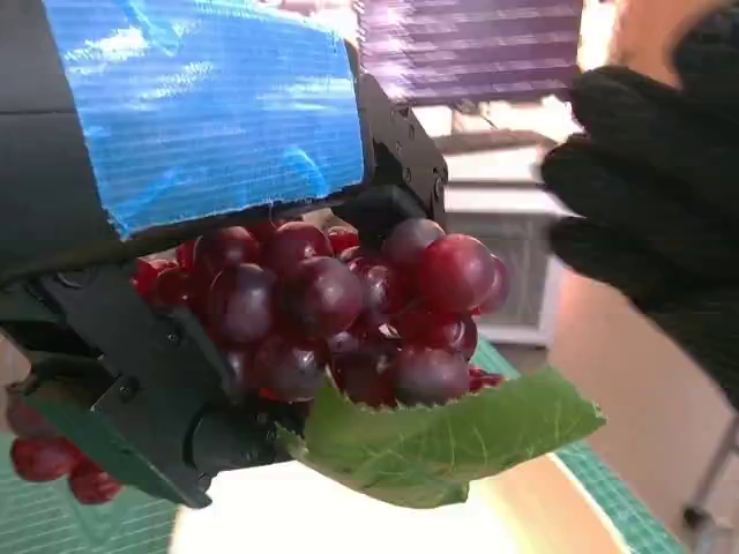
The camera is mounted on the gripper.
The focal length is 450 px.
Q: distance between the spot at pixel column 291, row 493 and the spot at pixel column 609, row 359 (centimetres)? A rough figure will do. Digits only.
150

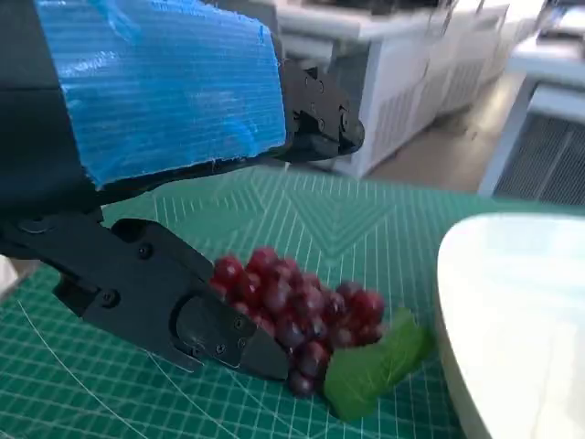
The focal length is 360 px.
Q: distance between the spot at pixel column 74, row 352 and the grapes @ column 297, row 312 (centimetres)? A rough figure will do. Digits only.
14

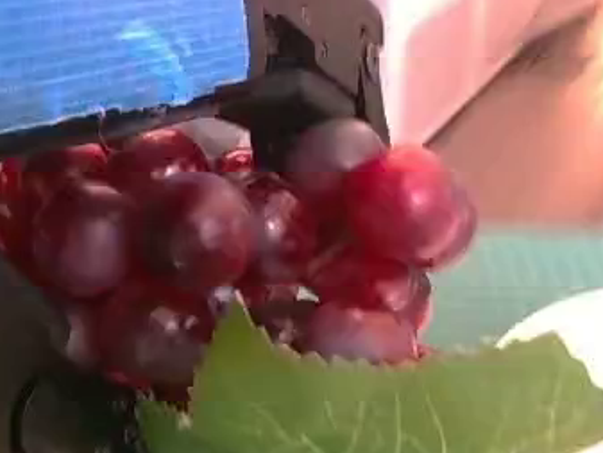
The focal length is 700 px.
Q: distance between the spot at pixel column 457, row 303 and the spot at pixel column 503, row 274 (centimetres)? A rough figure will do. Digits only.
4

